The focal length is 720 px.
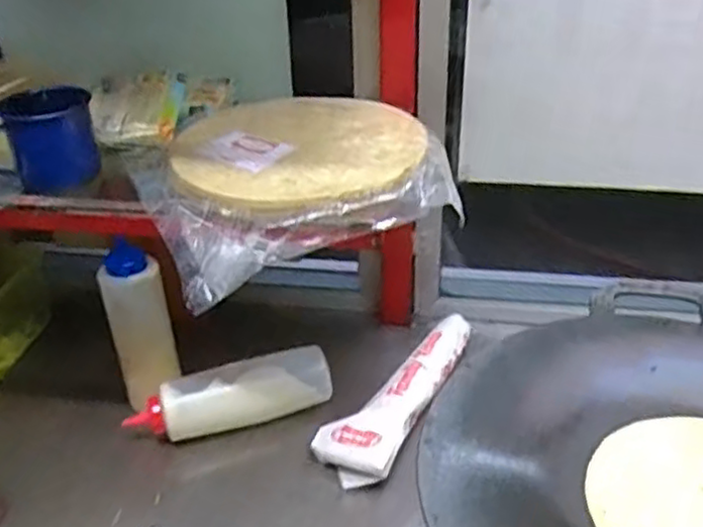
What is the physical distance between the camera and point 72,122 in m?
0.579

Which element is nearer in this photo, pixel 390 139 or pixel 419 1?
pixel 390 139

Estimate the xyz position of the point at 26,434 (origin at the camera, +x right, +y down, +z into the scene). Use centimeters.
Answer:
(-34.7, 18.3, 76.5)

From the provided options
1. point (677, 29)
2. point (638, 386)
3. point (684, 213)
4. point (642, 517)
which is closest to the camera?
point (642, 517)

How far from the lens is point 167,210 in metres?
0.573

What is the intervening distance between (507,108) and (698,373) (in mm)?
336

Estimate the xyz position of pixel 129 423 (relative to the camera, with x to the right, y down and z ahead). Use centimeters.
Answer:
(-23.1, 16.7, 74.8)

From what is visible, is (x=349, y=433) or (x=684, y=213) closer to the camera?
(x=349, y=433)

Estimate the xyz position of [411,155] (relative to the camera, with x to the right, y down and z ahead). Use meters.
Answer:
(0.049, -0.088, 0.594)

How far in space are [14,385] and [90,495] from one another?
0.287 m

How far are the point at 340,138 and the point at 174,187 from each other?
152 mm

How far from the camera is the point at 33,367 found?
3.051 feet

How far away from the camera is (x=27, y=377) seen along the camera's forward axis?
0.925m

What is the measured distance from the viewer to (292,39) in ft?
2.531

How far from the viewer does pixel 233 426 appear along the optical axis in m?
0.765

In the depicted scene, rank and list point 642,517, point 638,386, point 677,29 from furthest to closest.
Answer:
point 677,29, point 638,386, point 642,517

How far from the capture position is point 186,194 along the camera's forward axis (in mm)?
568

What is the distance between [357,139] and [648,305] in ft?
0.955

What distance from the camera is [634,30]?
707 mm

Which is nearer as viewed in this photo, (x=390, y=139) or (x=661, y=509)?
(x=661, y=509)

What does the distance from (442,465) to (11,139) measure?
1.430ft

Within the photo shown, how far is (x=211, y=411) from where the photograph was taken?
744 millimetres

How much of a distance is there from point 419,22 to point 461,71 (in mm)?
67
